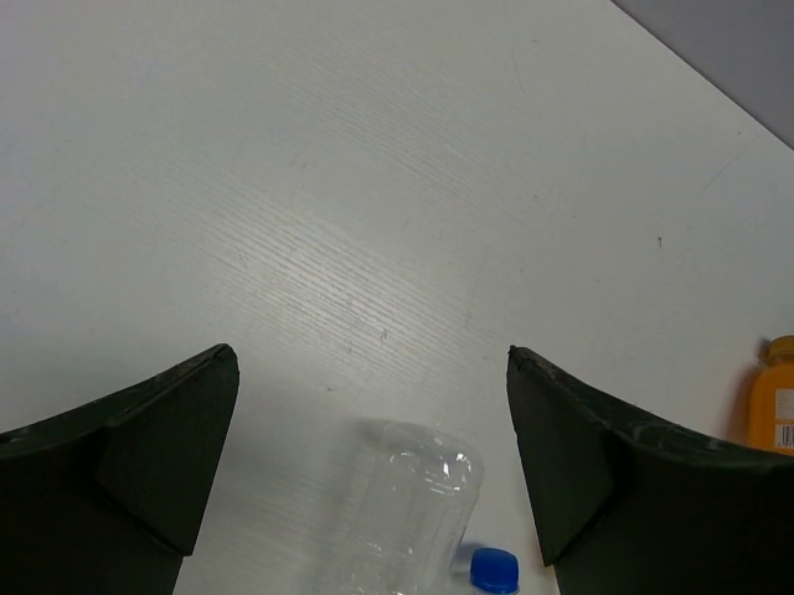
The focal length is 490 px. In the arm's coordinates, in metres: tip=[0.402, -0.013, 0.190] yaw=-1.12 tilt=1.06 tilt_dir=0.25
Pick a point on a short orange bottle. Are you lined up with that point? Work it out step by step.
Short orange bottle: pixel (771, 433)
Going straight down, the gripper lands at: (289, 363)
Gap right in the image ≈ 0.369 m
Gap up in the image ≈ -0.053 m
Image right, in the arm's axes = (cos(yaw), sin(yaw)) = (cos(-1.12), sin(-1.12)) = (0.436, -0.900)
Image up, in the arm's axes = (-sin(yaw), cos(yaw)) = (0.900, 0.436)
Move = gap right × image right + gap up × image up = 0.369 × (0.436, -0.900) + (-0.053) × (0.900, 0.436) = (0.113, -0.355) m
New position = tip + move = (0.402, -0.013) + (0.113, -0.355) = (0.515, -0.368) m
Distance to move = √(0.113² + (-0.355)²) = 0.373 m
Lined up (within 0.02 m)? 0.373 ≥ 0.02, so no
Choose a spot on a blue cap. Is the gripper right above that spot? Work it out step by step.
Blue cap: pixel (494, 567)
Going straight down, the gripper lands at: (289, 363)
Gap right in the image ≈ 0.125 m
Gap up in the image ≈ -0.127 m
Image right, in the arm's axes = (cos(yaw), sin(yaw)) = (cos(-1.12), sin(-1.12)) = (0.436, -0.900)
Image up, in the arm's axes = (-sin(yaw), cos(yaw)) = (0.900, 0.436)
Move = gap right × image right + gap up × image up = 0.125 × (0.436, -0.900) + (-0.127) × (0.900, 0.436) = (-0.060, -0.168) m
New position = tip + move = (0.402, -0.013) + (-0.060, -0.168) = (0.342, -0.181) m
Distance to move = √((-0.060)² + (-0.168)²) = 0.178 m
Lined up (within 0.02 m)? 0.178 ≥ 0.02, so no
